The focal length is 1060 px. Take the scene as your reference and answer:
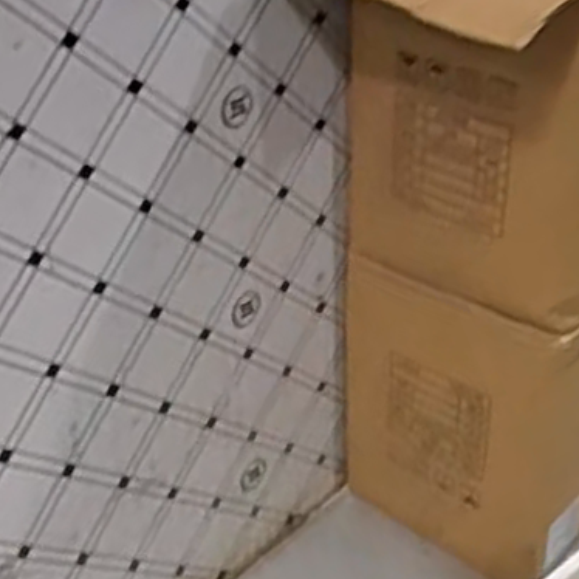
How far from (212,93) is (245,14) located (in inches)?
4.32

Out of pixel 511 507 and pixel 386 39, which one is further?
pixel 511 507

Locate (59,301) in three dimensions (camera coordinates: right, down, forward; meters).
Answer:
(-0.276, 0.012, 1.301)

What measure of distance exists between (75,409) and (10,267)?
246mm

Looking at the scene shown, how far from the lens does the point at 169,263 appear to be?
4.673 ft

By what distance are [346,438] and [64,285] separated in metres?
0.75

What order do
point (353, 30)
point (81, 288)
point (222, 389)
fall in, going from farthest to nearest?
point (222, 389), point (353, 30), point (81, 288)

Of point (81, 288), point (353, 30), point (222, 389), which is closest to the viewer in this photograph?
point (81, 288)

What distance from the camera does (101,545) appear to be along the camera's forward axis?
1536 millimetres

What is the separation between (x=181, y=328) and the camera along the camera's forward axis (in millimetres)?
1493

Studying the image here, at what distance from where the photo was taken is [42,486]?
1.41m

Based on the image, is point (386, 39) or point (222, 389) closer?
point (386, 39)

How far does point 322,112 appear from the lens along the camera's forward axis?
5.055 feet

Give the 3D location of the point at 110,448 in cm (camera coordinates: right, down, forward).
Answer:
(-24.0, 21.2, 147.3)

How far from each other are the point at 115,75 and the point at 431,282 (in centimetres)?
60.5

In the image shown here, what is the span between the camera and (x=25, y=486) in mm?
1388

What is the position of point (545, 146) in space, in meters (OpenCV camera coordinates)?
(0.332, -0.185, 1.342)

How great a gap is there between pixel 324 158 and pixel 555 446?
0.56m

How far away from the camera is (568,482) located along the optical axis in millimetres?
1659

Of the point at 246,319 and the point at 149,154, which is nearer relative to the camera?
the point at 149,154

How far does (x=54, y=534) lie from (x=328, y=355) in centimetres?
54.3

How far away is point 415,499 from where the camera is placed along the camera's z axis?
1.80 metres

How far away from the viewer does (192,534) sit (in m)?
1.70
